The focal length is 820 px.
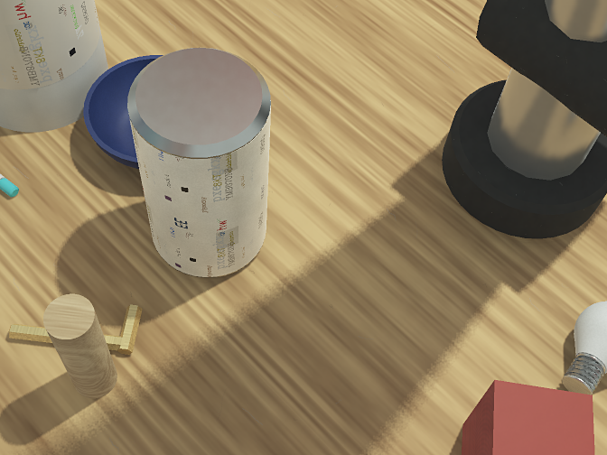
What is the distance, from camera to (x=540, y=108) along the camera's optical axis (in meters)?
0.428

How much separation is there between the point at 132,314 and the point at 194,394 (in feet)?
0.181

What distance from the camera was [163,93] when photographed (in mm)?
377

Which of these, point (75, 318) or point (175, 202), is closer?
point (75, 318)

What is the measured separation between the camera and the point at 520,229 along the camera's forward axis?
0.481 metres

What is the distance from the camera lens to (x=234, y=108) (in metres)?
0.375

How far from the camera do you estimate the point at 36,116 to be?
0.500 meters

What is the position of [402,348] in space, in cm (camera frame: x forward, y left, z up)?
(45.1, -5.4, -6.6)

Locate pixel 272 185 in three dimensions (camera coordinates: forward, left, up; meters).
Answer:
(0.502, 0.019, 0.026)

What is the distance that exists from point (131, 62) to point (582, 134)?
27.0 cm

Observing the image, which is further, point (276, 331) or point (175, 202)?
point (276, 331)

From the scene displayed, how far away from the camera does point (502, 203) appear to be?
46.8cm

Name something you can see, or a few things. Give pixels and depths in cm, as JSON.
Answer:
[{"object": "can", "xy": [203, 158], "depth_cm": 36.5}, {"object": "bulb", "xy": [602, 344], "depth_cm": 42.6}, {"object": "cylinder", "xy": [80, 345], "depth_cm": 37.0}]

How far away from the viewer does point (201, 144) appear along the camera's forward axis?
36.3 cm

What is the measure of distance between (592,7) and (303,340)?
0.222 meters

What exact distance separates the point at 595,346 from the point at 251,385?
181 millimetres

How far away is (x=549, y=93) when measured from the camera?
0.417m
